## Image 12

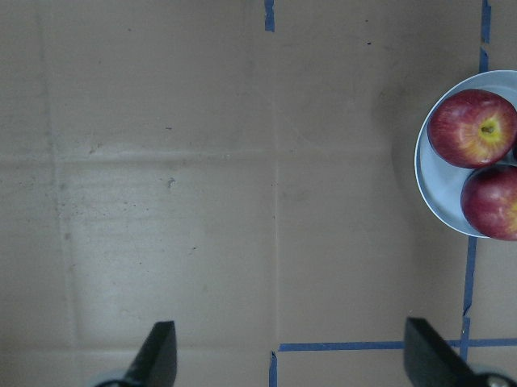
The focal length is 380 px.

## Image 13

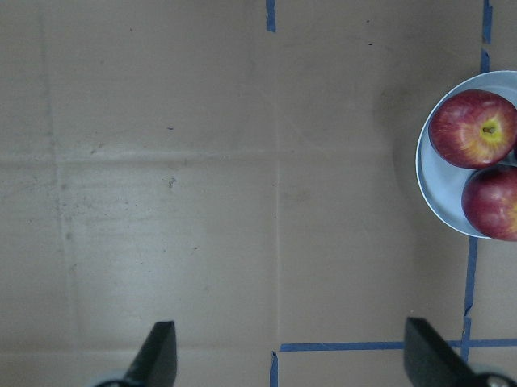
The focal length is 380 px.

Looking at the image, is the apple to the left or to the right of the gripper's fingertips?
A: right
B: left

A: right

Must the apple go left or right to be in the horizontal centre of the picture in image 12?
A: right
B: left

B: left

